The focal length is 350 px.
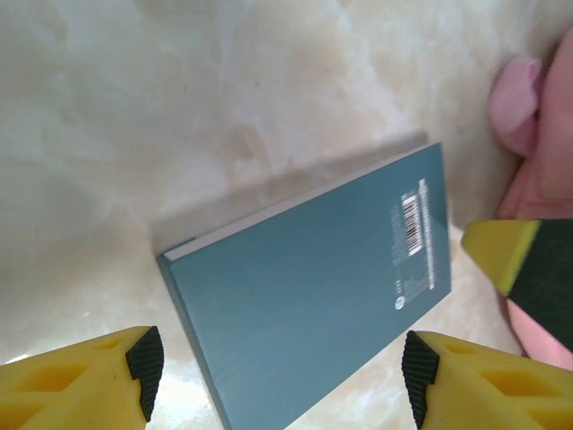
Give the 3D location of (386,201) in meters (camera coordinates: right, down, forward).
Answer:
(0.049, -0.008, 0.164)

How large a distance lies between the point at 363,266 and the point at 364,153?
5.4 cm

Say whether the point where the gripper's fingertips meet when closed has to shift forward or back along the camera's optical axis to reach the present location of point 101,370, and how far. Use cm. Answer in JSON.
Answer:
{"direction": "back", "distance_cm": 2.6}

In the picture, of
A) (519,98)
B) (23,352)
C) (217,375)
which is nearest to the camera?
(23,352)

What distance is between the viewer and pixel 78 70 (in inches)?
4.04

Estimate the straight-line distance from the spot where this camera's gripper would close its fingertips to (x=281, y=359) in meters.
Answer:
0.054

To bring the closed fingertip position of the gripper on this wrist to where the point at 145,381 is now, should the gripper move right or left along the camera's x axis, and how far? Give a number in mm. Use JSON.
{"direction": "left", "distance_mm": 33}

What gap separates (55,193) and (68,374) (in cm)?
5.6

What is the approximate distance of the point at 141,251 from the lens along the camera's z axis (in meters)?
0.121

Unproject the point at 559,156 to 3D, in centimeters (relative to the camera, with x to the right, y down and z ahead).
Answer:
(16.9, -3.7, 21.1)

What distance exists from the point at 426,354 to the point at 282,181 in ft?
0.287

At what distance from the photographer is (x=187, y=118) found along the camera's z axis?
0.122 meters

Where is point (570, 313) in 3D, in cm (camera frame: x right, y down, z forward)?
(11.4, 3.7, 13.7)

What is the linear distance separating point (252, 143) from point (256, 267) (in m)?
0.047

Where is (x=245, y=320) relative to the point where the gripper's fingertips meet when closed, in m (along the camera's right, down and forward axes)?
(-0.014, 0.003, 0.036)

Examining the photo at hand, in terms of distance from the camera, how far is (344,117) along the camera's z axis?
0.524 ft

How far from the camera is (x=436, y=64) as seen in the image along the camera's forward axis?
188 millimetres

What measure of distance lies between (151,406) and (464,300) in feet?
0.733

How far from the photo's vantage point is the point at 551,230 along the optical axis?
0.143m

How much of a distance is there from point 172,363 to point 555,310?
0.153 m

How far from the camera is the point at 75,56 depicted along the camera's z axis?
10.2cm

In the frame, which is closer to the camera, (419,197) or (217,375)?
(217,375)

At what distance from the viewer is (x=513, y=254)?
152 millimetres

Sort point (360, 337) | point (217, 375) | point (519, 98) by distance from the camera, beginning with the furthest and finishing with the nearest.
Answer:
point (519, 98) > point (360, 337) > point (217, 375)

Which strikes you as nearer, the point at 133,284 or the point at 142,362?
the point at 142,362

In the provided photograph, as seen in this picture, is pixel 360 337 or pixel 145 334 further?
pixel 360 337

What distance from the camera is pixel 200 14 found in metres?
0.119
